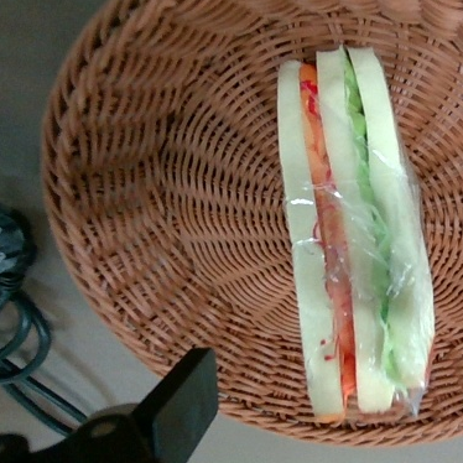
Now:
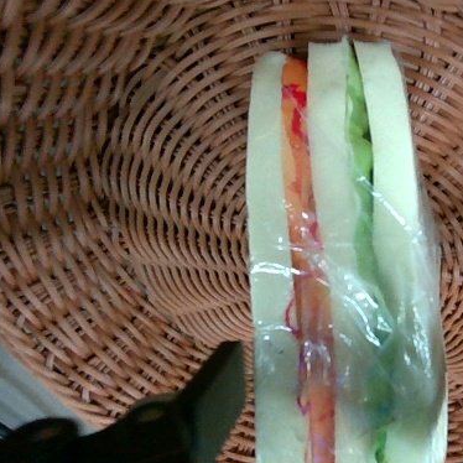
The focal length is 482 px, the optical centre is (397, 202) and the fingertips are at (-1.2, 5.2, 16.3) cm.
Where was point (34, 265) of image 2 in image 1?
[113, 240]
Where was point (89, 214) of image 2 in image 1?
[151, 201]
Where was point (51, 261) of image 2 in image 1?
[124, 238]
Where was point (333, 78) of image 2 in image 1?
[335, 73]
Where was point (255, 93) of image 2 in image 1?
[281, 89]
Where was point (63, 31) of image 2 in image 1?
[146, 56]
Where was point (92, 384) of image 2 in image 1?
[156, 339]
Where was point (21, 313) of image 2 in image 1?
[105, 278]
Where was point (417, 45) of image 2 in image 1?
[393, 49]
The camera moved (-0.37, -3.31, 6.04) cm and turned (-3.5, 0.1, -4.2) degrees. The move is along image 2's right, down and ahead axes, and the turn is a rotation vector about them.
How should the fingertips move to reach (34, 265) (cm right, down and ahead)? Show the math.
Match in image 1: (113, 240)
Lens distortion: small
Without the rotation = (113, 240) rotated by (3.5, -0.1, 4.2) degrees = (111, 190)
Disparity in x = 111 - 34 = 77 px
Pixels from centre = 111 - 397 = -286 px
Depth = (focal length * move right - pixels from centre * move ahead) / disparity = (482 * (-0.37) - (-286) * 6.04) / 77 = (-178.34 - (-1727.44)) / 77 = 1549.1 / 77 = 20.1 cm
Right of the camera ~ -15.3 cm
Down from the camera ~ 2.7 cm
Offset = (right, down, depth) - fingertips = (-15.3, 2.7, 20.1) - (-1.2, 5.2, 16.3) = (-14.1, -2.5, 3.8) cm
If I closed now, would that point be between the fingertips? no
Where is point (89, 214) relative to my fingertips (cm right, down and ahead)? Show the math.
Match in image 1: (151, 201)
Lens distortion: small
Without the rotation = (151, 201) rotated by (3.5, -0.1, 4.2) degrees = (151, 153)
Disparity in x = 151 - 89 = 62 px
Pixels from centre = 151 - 397 = -246 px
Depth = (focal length * move right - pixels from centre * move ahead) / disparity = (482 * (-0.37) - (-246) * 6.04) / 62 = (-178.34 - (-1485.84)) / 62 = 1307.5 / 62 = 21.1 cm
Right of the camera = (x - centre x) * depth / focal length = (89 - 397) * 21.1 / 482 = -13.5 cm
Down from the camera = (y - centre y) * depth / focal length = (214 - 202) * 21.1 / 482 = 0.5 cm
Offset = (right, down, depth) - fingertips = (-13.5, 0.5, 21.1) - (-1.2, 5.2, 16.3) = (-12.3, -4.7, 4.8) cm
If I closed now, would that point be between the fingertips? no
